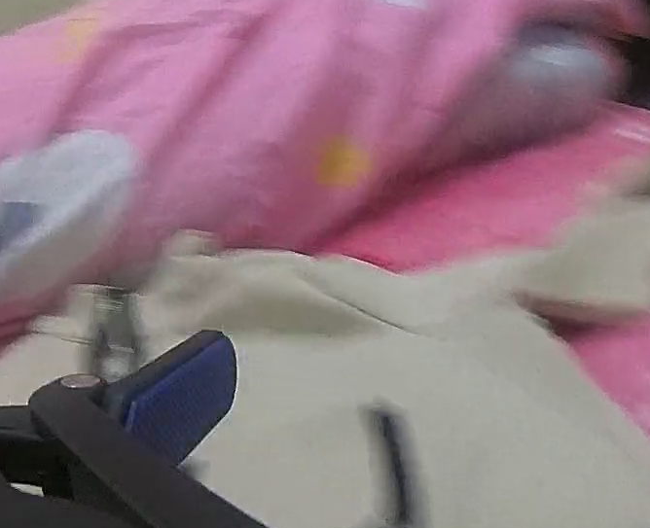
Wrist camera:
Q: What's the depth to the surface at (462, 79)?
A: about 0.748m
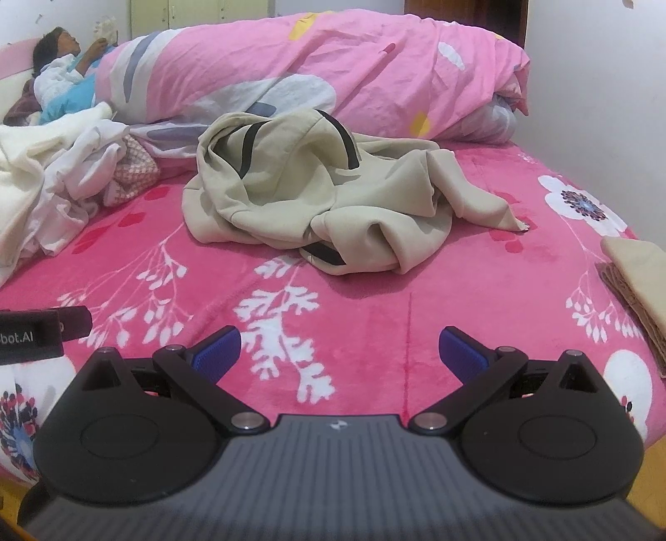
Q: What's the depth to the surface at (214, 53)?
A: about 0.398m
